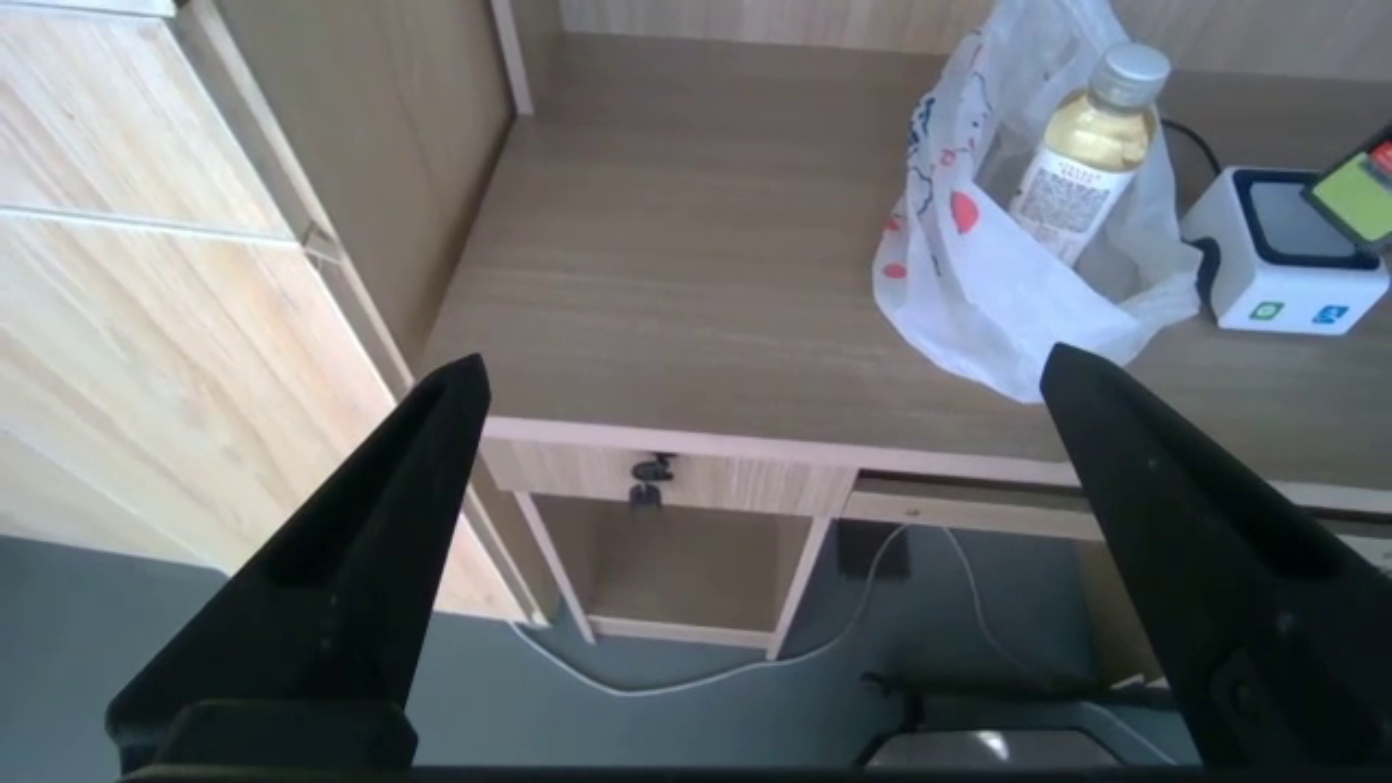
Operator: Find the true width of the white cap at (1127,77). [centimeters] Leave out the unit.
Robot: 4
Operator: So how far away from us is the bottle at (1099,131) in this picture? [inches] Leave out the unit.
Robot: 17
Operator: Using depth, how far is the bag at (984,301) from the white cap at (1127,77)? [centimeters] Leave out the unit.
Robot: 14
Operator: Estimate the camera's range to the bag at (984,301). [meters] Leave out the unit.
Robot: 0.45
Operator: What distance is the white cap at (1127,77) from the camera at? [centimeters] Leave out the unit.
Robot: 40
